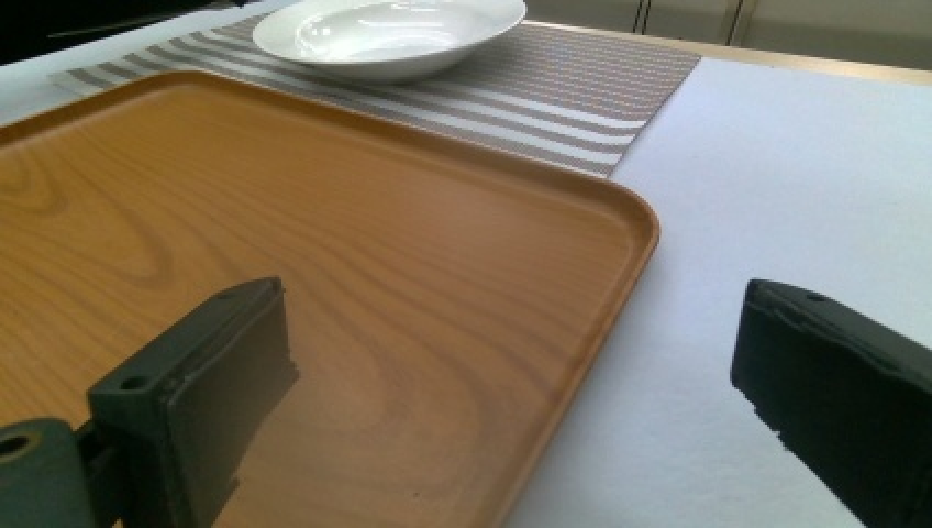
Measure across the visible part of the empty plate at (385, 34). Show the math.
Real size ≈ 17.6 cm
Opposite edges: (253, 40), (491, 40)
Size in pixels = 491 − 253 = 238 px
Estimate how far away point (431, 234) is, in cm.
21.5
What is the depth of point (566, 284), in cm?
18.8
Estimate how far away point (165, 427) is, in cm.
5.9
